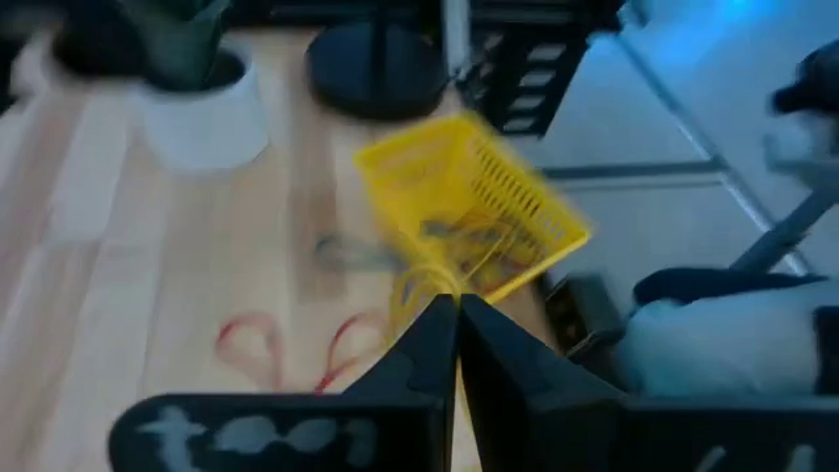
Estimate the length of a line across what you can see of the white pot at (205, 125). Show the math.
True size ≈ 9.1 cm
Edges: (145, 129), (259, 98)
Apparent size = √((259 - 145)² + (129 - 98)²) = 118 px
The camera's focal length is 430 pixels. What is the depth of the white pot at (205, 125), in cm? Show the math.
Distance from the camera = focal length · true size / apparent size = 430 · 9.1 / 118 = 33.2 cm
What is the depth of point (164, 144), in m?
0.340
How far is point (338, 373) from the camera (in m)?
0.280
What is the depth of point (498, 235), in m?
0.349
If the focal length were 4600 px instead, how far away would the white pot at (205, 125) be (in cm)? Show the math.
Distance from the camera = focal length · true size / apparent size = 4600 · 9.1 / 118 = 354.7 cm
